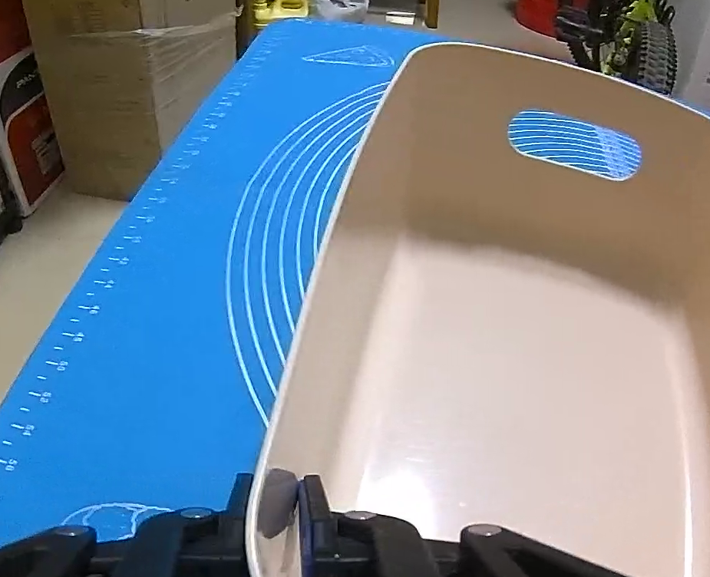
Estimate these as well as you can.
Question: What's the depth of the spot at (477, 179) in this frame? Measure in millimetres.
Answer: Around 323 millimetres

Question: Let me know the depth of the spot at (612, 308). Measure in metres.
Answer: Around 0.314 metres

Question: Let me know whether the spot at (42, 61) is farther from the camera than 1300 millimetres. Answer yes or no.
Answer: No

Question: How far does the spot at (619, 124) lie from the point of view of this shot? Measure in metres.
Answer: Around 0.285 metres

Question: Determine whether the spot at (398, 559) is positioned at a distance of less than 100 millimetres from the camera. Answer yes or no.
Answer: Yes

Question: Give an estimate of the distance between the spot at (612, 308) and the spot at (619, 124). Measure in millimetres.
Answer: Around 105 millimetres

